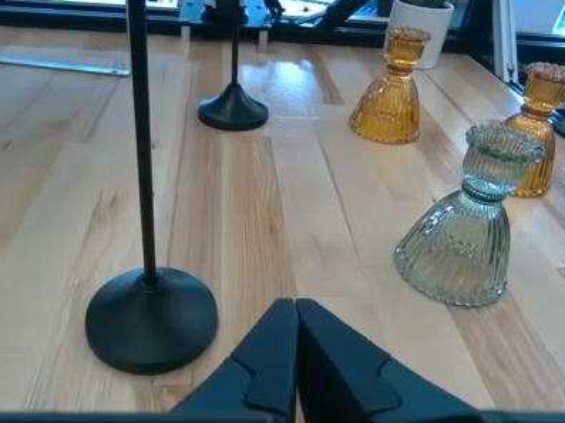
- gripper lateral delta to the stand located at 152,308: left 6.3cm
- the black stem located at 135,4 offset left or right of the gripper: left 5.2cm
- forward gap from the fingertips along the tool axis to the black stem located at 135,4: 8.2cm
- the stand located at 152,308 distance along gripper axis: 11.5cm
- the black stem located at 135,4 up/down from approach axis (gripper frame): up 7.9cm
